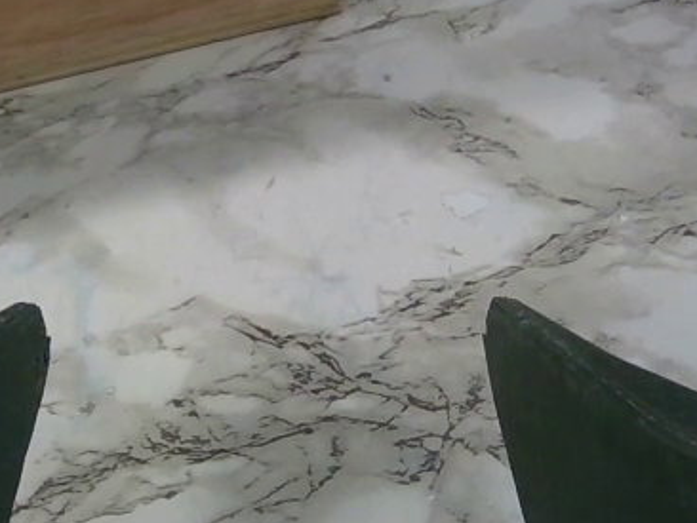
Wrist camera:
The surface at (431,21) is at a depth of 30 cm.
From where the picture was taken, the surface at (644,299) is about 23 cm away.
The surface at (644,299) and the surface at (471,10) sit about 14 cm from each other.
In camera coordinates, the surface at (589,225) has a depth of 24 cm.
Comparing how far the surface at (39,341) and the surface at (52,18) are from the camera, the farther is the surface at (52,18).
